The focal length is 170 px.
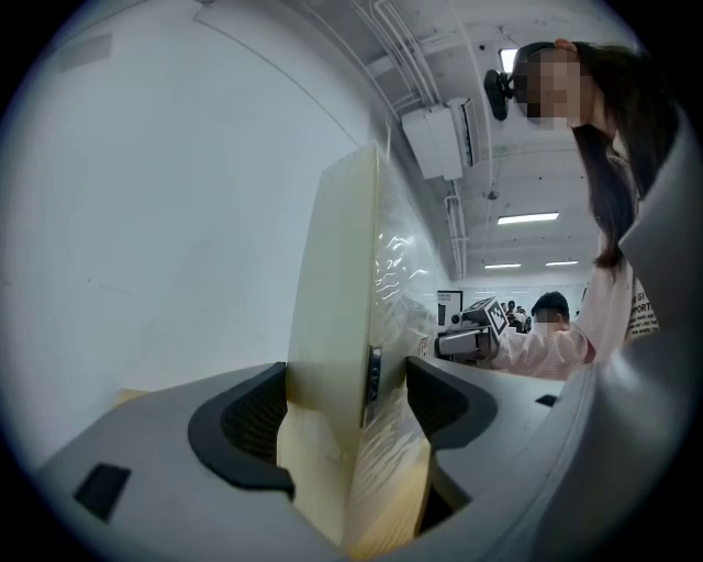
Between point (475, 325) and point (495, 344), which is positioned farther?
point (475, 325)

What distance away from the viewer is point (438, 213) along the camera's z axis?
3111mm

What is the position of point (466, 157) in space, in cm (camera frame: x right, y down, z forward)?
(135.0, -144.7, 142.3)

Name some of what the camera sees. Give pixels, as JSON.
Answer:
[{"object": "folder", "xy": [336, 328]}]

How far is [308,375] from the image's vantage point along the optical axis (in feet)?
0.319

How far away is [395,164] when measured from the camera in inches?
59.73

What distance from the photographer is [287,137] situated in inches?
20.71

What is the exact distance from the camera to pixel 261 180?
47.7 centimetres

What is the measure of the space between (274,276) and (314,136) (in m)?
0.692

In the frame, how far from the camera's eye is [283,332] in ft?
1.861

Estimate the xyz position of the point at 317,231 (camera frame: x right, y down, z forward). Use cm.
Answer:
(-2.4, -3.8, 11.9)

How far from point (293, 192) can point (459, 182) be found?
3166 mm

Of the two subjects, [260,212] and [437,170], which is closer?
[260,212]

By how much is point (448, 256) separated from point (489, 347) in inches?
179.53

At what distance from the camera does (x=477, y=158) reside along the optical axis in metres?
1.391

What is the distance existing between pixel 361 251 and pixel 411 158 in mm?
2477

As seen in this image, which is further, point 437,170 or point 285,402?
point 437,170

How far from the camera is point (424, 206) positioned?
2.346m
